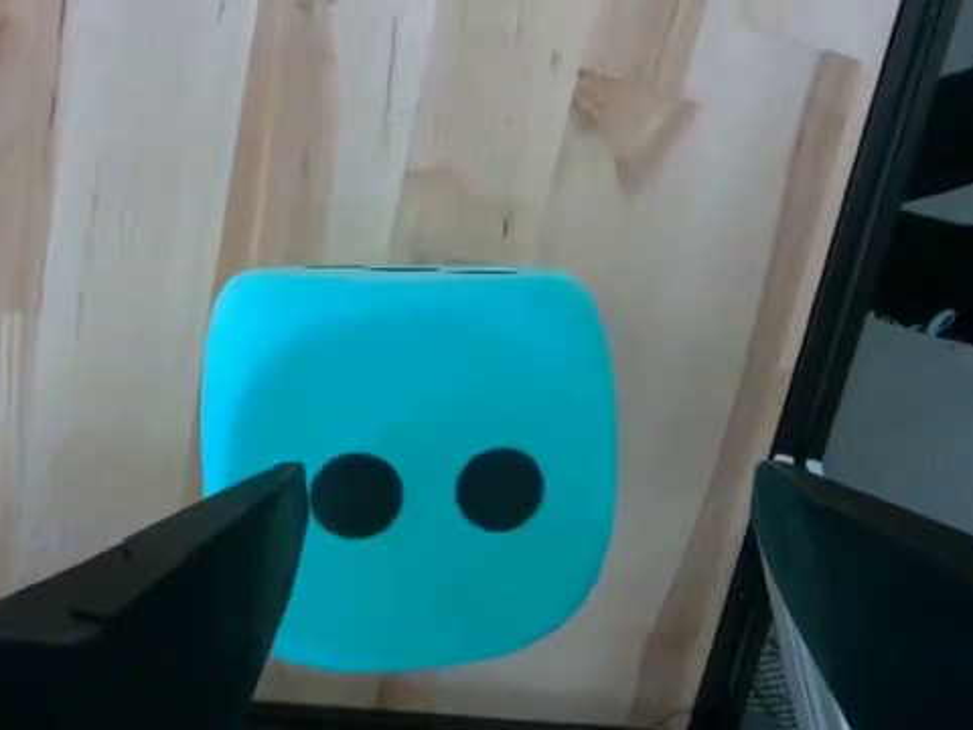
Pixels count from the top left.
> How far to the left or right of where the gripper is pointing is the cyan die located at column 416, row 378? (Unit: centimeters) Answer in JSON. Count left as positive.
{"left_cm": 2.0}
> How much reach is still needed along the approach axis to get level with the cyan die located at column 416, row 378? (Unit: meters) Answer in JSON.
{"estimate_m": 0.014}
